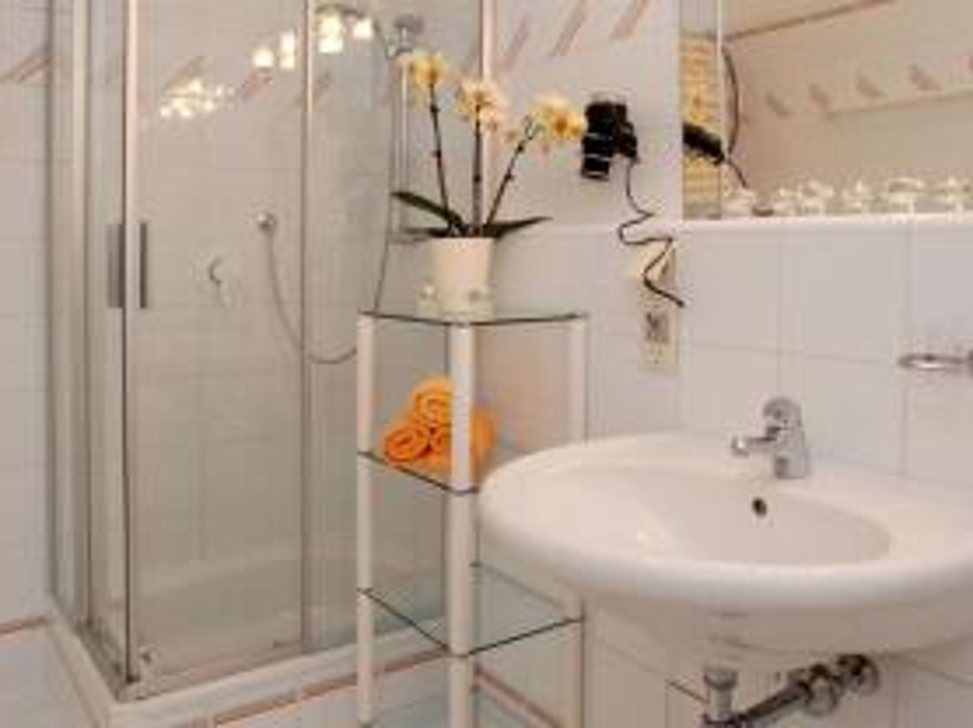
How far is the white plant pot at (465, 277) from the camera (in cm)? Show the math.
Edges: (461, 236), (461, 318)
Physical span ≈ 16.4 cm
Span in pixels = 318 − 236 = 82 px
Focal length ≈ 890 px
Depth = focal length × physical span / span in pixels = 890 × 16.4 / 82 = 178.0 cm
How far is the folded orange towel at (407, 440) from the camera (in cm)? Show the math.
Edges: (404, 415), (404, 466)
Physical span ≈ 10.4 cm
Span in pixels = 466 − 415 = 51 px
Depth = focal length × physical span / span in pixels = 890 × 10.4 / 51 = 181.5 cm
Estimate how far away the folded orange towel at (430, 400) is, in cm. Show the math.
Edges: (430, 376), (430, 425)
Physical span ≈ 9.9 cm
Span in pixels = 425 − 376 = 49 px
Depth = focal length × physical span / span in pixels = 890 × 9.9 / 49 = 179.8 cm
